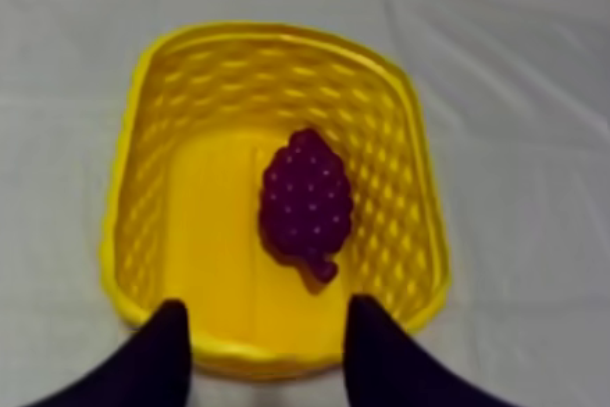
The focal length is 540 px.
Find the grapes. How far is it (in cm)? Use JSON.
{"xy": [305, 202], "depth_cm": 34.4}
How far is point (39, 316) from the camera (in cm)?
32.5
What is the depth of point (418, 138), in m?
0.327
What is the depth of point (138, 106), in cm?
29.6
